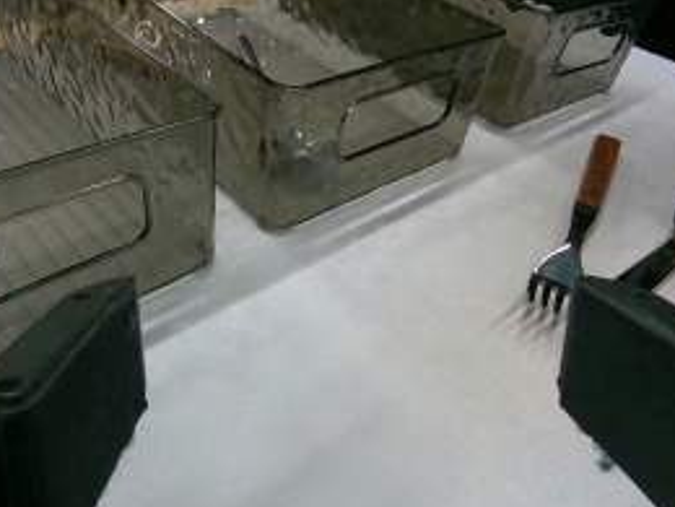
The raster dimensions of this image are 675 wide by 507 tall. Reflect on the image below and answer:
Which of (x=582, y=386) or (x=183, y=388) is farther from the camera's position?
(x=183, y=388)

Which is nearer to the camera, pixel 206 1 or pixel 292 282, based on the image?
pixel 292 282

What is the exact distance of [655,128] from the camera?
1.394ft

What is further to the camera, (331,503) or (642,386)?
(331,503)

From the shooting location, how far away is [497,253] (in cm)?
28.9

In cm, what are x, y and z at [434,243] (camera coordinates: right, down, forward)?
(4.9, -0.5, 28.7)

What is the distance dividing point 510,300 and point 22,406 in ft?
0.765

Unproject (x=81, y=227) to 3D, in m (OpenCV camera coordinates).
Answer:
(-0.118, -0.012, 0.254)

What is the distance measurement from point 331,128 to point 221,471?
14.9 centimetres

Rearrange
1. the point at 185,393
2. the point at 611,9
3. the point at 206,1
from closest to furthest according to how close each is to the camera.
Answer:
the point at 185,393 → the point at 611,9 → the point at 206,1

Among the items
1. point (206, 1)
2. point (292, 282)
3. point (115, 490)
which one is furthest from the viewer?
point (206, 1)

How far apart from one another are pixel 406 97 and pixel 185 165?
0.669 ft

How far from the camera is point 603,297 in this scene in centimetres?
8.7

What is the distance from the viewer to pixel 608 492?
0.649ft

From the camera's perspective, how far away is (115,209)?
26.5 cm

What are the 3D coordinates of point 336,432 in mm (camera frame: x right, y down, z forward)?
(-1, 64, 199)

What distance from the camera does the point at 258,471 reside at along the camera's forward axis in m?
0.184

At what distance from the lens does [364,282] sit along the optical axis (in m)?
0.259

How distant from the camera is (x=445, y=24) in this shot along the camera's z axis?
0.330 meters

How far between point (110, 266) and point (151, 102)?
7.9 centimetres

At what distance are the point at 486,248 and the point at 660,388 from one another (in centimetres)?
21.7

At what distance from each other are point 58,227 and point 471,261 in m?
0.196

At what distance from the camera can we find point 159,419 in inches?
7.55
